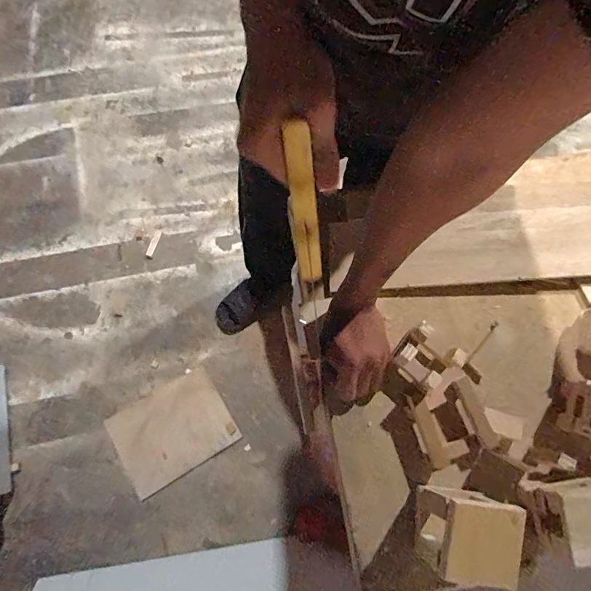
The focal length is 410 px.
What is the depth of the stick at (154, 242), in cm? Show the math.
Edges: (159, 229), (147, 257)
True span ≈ 10.3 cm
Apparent span = √((159 − 147)² + (257 − 229)²) = 30 px
Distance = focal length × true span ÷ apparent span = 410 × 10.3 ÷ 30 = 140.8 cm
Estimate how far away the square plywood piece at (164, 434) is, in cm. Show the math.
Edges: (120, 464), (222, 399)
True span ≈ 36.7 cm
Apparent span = √((222 − 120)² + (464 − 399)²) = 121 px
Distance = focal length × true span ÷ apparent span = 410 × 36.7 ÷ 121 = 124.4 cm
